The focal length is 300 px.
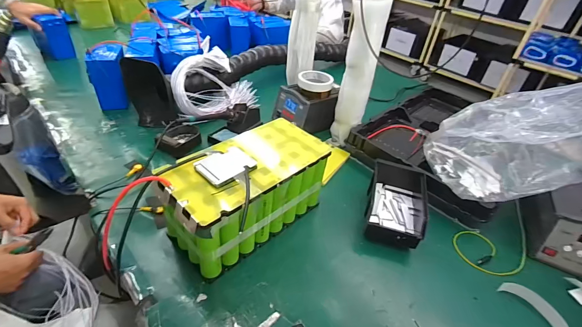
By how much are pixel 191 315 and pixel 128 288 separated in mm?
113

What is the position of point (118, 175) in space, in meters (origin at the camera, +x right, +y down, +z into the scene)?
(-0.368, 0.025, 0.638)

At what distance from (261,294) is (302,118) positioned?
44.4 cm

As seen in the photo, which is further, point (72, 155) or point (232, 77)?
point (232, 77)

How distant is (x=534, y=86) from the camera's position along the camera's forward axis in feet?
6.798

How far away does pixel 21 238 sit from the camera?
0.625 meters

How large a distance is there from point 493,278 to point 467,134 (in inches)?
10.37

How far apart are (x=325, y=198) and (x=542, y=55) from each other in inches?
70.20

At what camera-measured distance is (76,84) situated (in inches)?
38.33

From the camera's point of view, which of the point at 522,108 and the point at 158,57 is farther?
the point at 158,57

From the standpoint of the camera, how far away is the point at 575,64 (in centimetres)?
157.1

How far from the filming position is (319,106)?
80.3cm

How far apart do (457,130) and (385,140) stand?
187mm

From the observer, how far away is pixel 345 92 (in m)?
0.729

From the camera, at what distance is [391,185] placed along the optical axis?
2.158 ft

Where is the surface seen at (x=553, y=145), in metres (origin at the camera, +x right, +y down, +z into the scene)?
(0.524, -0.035, 0.598)

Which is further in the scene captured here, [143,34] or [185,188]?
[143,34]

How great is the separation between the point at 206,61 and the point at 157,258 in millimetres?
538

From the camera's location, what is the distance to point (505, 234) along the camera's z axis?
0.605 meters

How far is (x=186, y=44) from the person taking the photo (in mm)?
962

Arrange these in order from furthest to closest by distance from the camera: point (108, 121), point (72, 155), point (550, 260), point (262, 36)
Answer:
point (262, 36) > point (108, 121) > point (72, 155) > point (550, 260)

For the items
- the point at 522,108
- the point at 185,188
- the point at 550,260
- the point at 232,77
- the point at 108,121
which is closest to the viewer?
the point at 185,188

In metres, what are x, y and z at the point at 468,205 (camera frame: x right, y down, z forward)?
(0.357, 0.085, 0.601)
